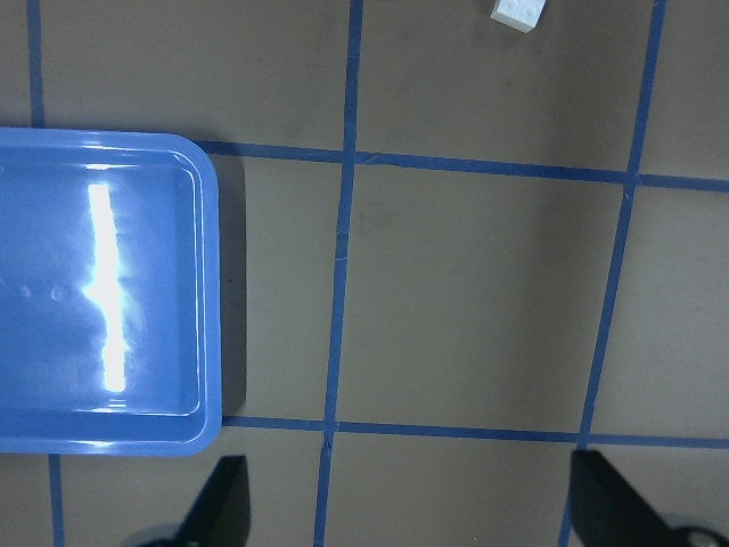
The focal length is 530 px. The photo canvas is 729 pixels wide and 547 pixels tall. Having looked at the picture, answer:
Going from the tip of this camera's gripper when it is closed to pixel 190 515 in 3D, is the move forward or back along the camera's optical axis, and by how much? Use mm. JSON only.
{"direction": "back", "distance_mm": 46}

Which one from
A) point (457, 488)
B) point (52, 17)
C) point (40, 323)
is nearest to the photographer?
point (52, 17)

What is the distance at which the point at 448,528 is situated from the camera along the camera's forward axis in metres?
0.511

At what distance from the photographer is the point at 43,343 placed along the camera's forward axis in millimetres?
452

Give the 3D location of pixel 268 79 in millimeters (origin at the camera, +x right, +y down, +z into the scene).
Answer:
(-77, -152, 414)

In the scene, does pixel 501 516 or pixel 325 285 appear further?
pixel 501 516

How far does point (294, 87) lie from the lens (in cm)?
41.6

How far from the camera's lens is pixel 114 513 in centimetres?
49.3

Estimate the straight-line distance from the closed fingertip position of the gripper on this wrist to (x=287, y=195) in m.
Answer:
0.310

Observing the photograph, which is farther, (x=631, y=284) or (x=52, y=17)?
(x=631, y=284)

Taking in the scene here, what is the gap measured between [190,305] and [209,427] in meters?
0.104

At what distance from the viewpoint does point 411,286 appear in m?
0.456

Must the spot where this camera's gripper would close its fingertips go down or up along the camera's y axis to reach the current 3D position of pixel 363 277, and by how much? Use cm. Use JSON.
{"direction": "up", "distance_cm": 5.4}

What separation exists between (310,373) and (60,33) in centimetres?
33.4

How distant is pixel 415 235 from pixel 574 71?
0.181m

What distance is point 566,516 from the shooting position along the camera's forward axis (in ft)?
1.687

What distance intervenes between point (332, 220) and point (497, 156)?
14.5 centimetres

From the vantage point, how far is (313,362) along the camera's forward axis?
1.534 feet

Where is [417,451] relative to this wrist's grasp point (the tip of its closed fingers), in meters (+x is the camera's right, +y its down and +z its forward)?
(0.035, 0.108, 0.331)

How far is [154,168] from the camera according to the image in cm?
42.4

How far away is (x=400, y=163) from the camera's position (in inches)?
17.03

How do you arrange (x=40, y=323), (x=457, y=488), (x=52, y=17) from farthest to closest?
(x=457, y=488) → (x=40, y=323) → (x=52, y=17)

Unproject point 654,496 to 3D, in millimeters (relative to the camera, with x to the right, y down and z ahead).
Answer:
(280, 217, 513)

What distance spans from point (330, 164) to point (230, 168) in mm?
81

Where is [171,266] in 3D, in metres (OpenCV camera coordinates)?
(-0.163, -0.006, 0.442)

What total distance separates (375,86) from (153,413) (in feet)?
1.113

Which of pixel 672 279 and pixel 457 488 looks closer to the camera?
pixel 672 279
